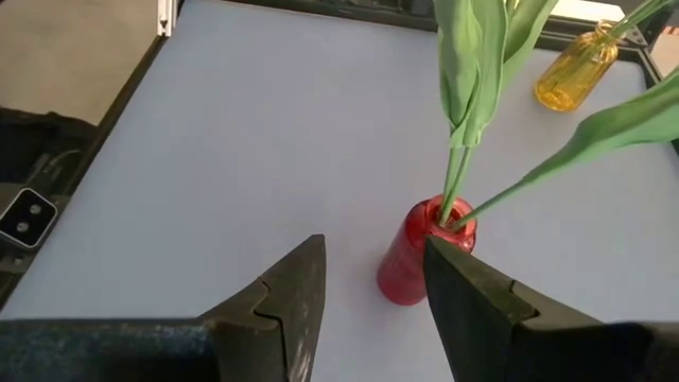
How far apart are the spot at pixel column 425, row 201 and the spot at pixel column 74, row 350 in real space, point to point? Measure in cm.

About 22.1 centimetres.

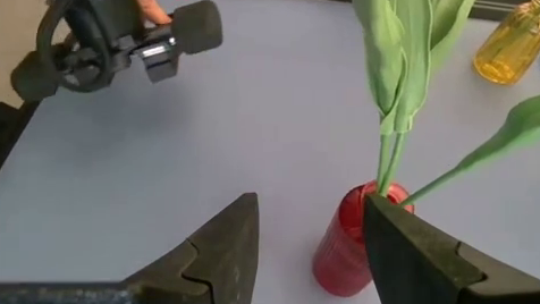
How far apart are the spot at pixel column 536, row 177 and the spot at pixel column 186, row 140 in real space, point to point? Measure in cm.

About 39.1 centimetres.

